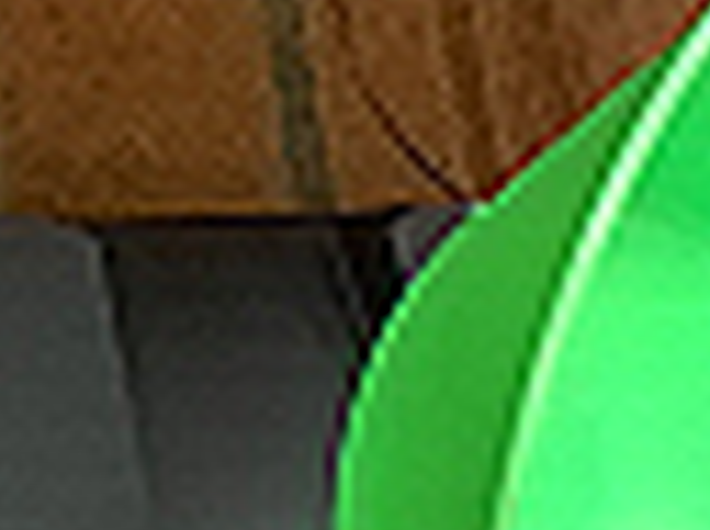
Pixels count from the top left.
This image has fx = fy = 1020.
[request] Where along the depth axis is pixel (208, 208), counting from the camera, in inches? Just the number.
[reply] 35
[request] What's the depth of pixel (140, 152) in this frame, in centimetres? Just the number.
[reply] 88
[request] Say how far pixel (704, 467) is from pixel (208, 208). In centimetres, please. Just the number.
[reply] 74
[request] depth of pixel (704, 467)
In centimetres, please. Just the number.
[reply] 19
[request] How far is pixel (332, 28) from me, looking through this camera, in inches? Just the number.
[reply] 41
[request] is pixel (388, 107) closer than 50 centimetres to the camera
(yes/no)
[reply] no
